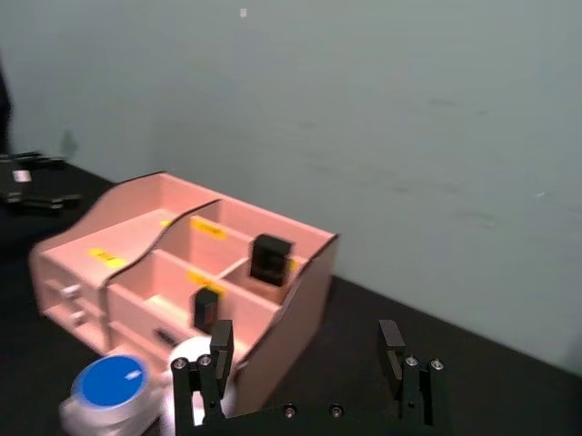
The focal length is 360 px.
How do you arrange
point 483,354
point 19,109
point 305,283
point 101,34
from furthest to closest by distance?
point 19,109, point 101,34, point 483,354, point 305,283

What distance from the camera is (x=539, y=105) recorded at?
0.397 m

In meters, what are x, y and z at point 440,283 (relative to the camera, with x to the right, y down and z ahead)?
(0.221, 0.096, 0.520)

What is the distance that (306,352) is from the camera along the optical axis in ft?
1.380

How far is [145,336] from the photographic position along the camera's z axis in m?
0.343

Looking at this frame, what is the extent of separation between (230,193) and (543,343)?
0.530 m

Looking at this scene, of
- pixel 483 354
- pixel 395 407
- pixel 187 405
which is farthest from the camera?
pixel 483 354

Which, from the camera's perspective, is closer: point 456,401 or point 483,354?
point 456,401

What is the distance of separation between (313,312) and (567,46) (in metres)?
0.391

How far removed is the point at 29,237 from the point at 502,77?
694 mm

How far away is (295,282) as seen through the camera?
1.078ft

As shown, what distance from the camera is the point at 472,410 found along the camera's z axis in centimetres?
38.0

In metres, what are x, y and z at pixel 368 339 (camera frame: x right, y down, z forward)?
(0.102, 0.155, 0.455)

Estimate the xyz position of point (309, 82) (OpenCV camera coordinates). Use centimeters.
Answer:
(3.0, -19.7, 51.6)

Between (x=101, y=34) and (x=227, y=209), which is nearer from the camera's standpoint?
(x=227, y=209)

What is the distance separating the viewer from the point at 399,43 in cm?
44.3

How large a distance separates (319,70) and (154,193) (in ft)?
0.959

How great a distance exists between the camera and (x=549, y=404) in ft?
1.318

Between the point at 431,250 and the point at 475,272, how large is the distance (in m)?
0.063

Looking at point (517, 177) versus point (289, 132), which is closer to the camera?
point (517, 177)

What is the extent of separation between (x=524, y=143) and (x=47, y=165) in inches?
23.74

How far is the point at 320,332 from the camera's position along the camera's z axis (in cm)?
45.4

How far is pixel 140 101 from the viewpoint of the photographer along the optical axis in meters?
0.689
